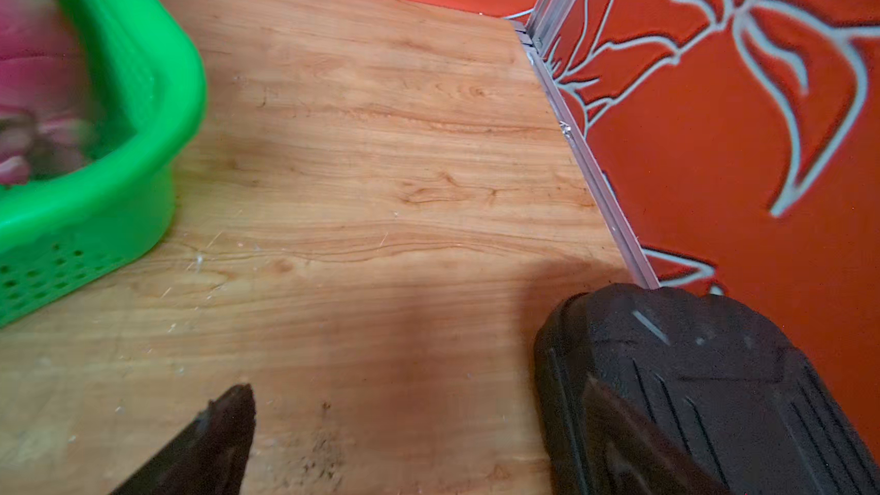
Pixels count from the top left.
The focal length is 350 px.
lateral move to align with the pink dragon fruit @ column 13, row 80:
Left by 18.8 centimeters
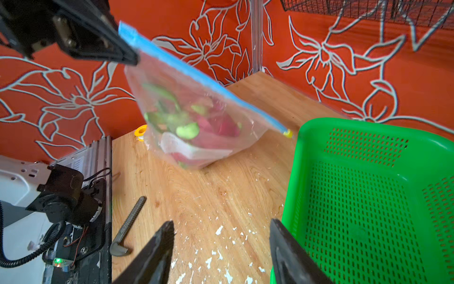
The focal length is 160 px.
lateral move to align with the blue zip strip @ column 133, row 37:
Left by 10.5 centimeters
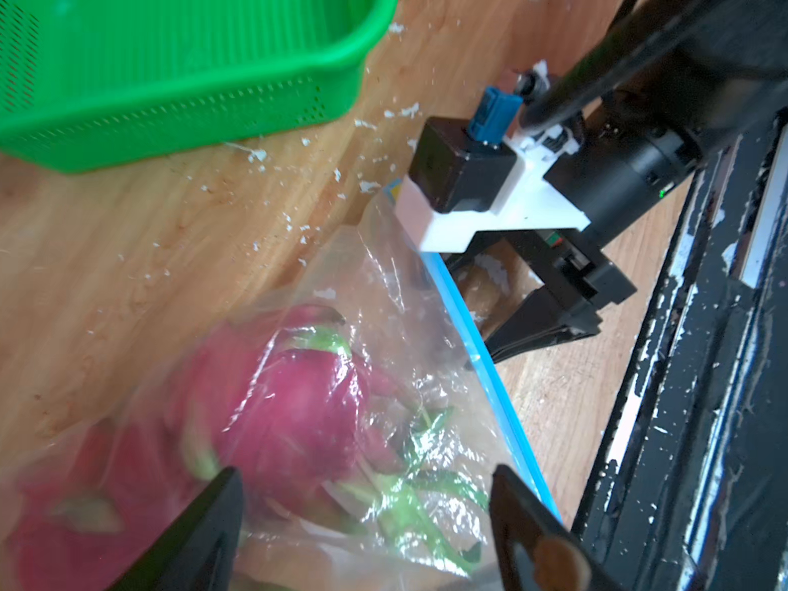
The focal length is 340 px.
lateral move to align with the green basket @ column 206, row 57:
Left by 15.4 centimeters
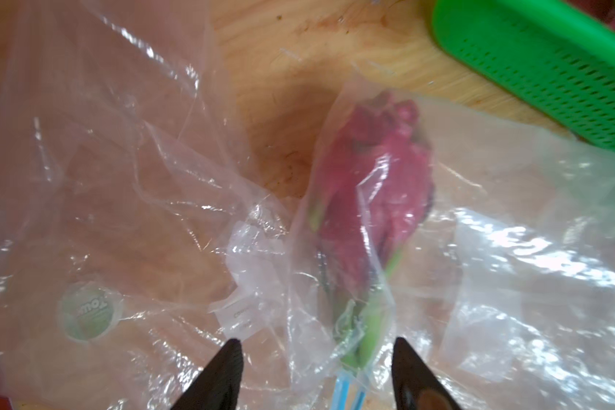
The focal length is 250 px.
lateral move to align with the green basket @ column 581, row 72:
Right by 20.2 centimeters
